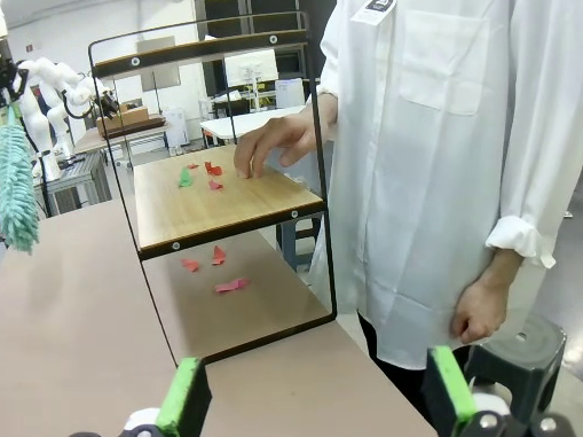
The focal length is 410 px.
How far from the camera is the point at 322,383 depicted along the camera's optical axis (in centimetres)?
41.2

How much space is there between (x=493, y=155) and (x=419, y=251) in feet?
0.50

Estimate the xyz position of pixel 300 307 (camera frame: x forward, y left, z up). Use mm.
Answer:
(547, -12, -120)

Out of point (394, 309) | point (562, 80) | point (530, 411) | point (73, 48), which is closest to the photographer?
point (562, 80)

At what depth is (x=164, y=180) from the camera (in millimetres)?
611

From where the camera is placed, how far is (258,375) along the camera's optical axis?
432 mm

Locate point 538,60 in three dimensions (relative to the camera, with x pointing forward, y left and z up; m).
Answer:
(0.353, -0.255, 0.169)

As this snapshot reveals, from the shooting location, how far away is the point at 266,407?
38.8 centimetres

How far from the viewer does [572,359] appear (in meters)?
1.30

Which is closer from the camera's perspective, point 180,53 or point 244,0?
point 180,53

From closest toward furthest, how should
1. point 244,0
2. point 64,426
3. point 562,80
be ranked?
point 562,80 < point 64,426 < point 244,0

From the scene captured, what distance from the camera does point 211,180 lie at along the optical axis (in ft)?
1.88

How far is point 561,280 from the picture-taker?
70.80 inches

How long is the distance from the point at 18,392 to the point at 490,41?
0.70 m

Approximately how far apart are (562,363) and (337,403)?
55.74 inches

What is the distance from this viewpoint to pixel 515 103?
1.288ft

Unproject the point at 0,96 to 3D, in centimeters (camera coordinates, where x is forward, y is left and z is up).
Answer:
(70.2, 62.2, 27.0)

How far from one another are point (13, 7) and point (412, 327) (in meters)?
5.91

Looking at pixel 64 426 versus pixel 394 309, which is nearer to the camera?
pixel 64 426

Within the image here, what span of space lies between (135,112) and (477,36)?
8.175 ft

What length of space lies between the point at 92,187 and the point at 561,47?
95.77 inches

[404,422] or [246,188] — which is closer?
[404,422]

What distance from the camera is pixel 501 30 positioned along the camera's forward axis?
0.37 meters
